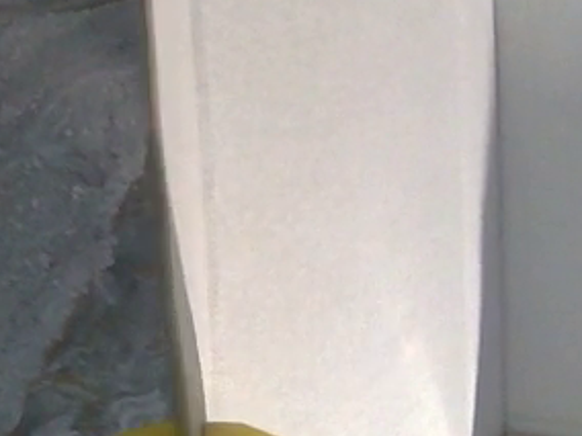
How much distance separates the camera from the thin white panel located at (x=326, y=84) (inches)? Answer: approx. 6.1in
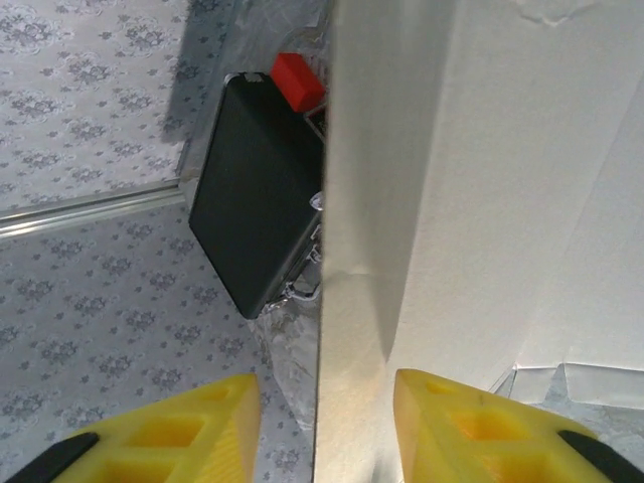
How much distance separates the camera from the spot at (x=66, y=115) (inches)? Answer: approx. 21.9in
